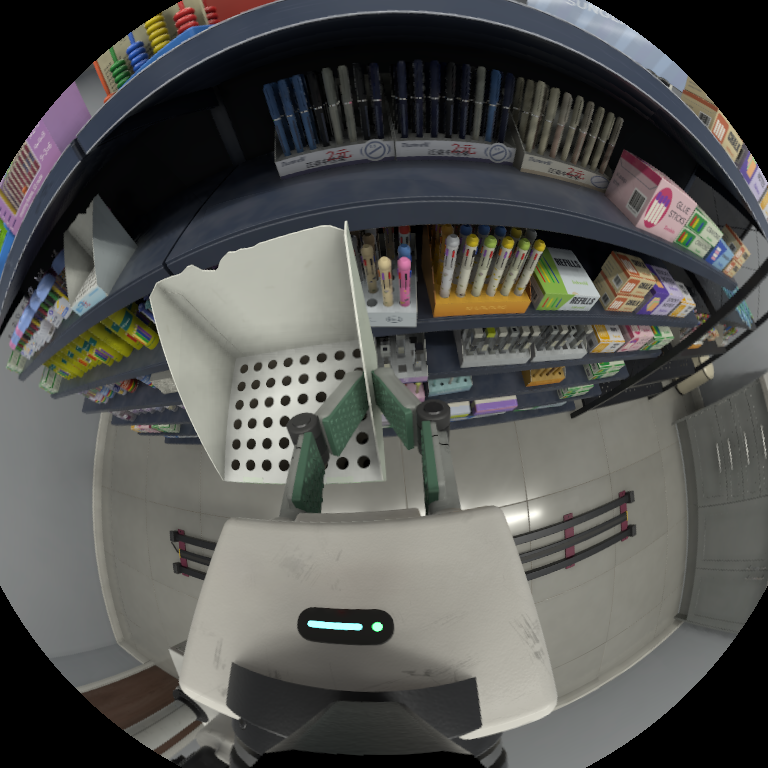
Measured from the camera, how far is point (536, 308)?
36.9 centimetres

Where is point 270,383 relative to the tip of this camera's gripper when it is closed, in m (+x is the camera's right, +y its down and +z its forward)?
(-0.086, -0.006, 0.045)

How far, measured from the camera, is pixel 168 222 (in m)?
0.260

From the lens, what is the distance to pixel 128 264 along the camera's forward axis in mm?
232

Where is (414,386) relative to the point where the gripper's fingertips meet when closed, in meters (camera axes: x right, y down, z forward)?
(0.093, 0.001, 0.565)

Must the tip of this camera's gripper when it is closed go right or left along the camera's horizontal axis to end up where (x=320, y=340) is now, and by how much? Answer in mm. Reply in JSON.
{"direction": "left", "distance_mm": 42}

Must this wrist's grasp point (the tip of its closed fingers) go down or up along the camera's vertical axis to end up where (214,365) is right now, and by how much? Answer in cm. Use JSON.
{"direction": "up", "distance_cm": 2.0}

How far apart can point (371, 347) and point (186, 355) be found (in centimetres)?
13.2

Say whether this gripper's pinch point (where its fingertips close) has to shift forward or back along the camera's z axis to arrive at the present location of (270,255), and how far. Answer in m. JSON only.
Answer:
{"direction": "back", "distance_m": 0.042}

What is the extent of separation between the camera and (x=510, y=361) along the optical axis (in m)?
0.542

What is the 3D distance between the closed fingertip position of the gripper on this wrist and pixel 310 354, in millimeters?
73

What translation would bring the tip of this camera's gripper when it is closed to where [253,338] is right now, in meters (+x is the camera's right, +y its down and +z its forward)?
(-0.094, -0.041, 0.027)

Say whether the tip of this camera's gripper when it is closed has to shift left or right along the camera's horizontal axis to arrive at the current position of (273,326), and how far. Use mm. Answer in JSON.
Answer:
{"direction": "left", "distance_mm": 72}

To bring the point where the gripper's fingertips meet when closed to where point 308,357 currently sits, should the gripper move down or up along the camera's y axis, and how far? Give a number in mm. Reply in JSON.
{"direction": "up", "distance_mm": 27}

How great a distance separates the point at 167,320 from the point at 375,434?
0.152m

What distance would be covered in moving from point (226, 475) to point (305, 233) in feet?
0.584

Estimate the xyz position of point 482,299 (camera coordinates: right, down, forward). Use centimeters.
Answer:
(14.4, -12.3, 35.0)

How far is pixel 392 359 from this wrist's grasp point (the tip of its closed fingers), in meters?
0.394

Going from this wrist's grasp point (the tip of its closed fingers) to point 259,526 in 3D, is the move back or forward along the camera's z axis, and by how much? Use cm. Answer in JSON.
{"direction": "back", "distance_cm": 10.2}

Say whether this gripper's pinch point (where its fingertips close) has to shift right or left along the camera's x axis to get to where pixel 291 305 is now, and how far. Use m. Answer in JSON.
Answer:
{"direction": "left", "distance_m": 0.052}
